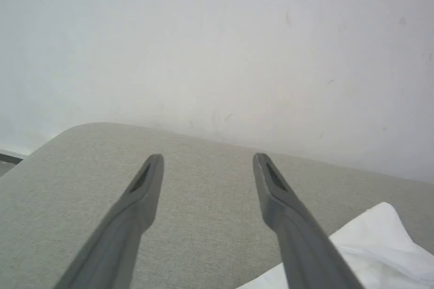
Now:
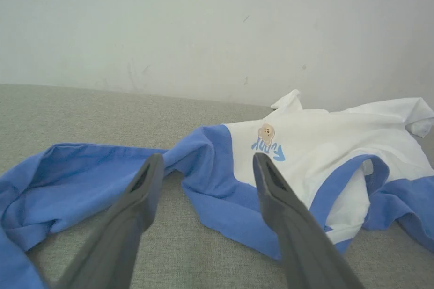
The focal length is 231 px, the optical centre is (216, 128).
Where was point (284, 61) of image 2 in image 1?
[365, 123]
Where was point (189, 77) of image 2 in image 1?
[266, 128]
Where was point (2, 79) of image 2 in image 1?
[110, 112]
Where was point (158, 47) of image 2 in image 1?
[243, 101]
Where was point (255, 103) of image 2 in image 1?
[328, 158]
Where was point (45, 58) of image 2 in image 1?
[147, 100]
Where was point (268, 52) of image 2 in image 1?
[349, 114]
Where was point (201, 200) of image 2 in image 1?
hidden
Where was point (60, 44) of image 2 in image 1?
[161, 91]
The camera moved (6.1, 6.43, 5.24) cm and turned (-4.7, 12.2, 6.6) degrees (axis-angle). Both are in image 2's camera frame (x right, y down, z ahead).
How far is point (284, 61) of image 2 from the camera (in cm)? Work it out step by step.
Match in image 1: (365, 123)
Lens distortion: small
Without the rotation = (365, 123) rotated by (4.7, -12.2, -6.6) degrees = (301, 93)
Shift in y = 93 - 61 = 32 px
Pixels from centre = 93 - 128 = -35 px
Depth = (focal length * move down - pixels from centre * move ahead) / shift = (231 * 6.43 - (-35) * 5.24) / 32 = (1485.33 - (-183.4)) / 32 = 1668.73 / 32 = 52.1 cm
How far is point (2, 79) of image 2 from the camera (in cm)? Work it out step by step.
Match in image 1: (110, 112)
Lens distortion: too large to triangulate
Depth by eye ~ 52.1 cm
